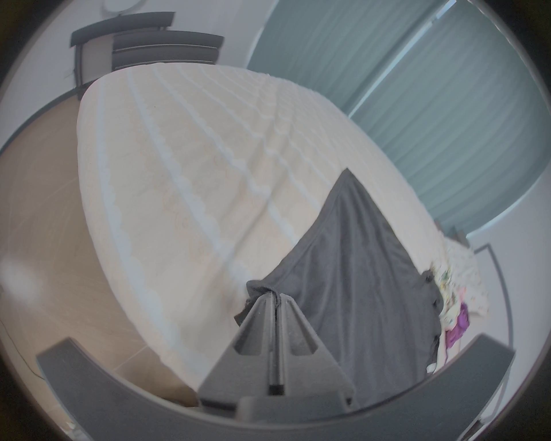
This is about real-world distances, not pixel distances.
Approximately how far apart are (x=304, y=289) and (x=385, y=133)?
64.84 inches

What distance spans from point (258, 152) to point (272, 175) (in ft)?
0.16

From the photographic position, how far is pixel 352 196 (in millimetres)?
281

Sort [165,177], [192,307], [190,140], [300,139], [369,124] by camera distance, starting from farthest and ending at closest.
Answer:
[369,124], [300,139], [190,140], [165,177], [192,307]

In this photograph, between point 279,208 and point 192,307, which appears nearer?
point 192,307

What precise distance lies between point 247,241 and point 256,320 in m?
0.09

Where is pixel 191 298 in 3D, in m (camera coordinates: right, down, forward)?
(-0.066, 0.062, 0.100)

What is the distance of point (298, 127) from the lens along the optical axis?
344mm

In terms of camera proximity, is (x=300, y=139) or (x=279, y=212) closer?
(x=279, y=212)

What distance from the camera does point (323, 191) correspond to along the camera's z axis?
0.25 meters

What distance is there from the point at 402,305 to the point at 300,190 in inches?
11.79

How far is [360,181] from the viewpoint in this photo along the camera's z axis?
360 mm

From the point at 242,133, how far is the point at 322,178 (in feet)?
0.54

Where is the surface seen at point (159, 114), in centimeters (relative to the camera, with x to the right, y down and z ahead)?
(-18.7, -17.2, 17.0)

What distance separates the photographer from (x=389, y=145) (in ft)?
3.65

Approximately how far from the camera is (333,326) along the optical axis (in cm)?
13.7

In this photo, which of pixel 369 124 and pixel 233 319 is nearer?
pixel 233 319

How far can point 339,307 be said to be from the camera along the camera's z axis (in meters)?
0.15

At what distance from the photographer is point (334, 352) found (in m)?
0.12

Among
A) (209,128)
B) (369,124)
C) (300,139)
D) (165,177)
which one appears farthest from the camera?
(369,124)

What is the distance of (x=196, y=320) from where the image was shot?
3.69 inches

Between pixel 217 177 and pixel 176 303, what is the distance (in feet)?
0.45

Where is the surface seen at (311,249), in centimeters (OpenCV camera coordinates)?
(4.4, 3.4, 17.6)
